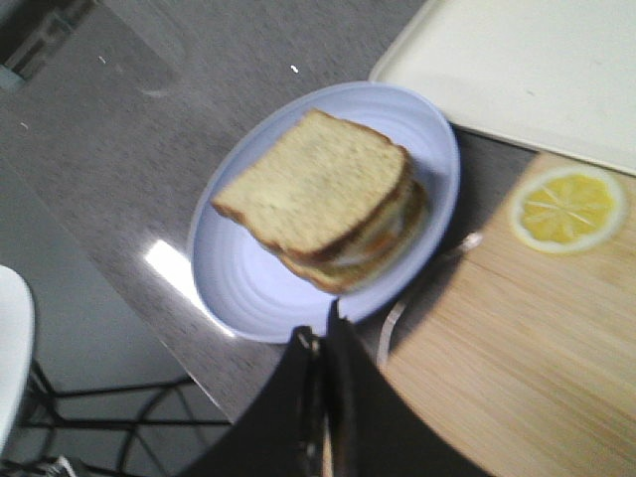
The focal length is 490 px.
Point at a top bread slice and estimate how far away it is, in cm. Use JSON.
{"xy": [308, 198], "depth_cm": 33.7}
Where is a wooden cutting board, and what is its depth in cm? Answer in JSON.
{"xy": [518, 368], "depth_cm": 25.6}
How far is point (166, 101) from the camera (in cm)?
60.2
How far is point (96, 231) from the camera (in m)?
0.538
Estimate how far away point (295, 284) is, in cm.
37.1
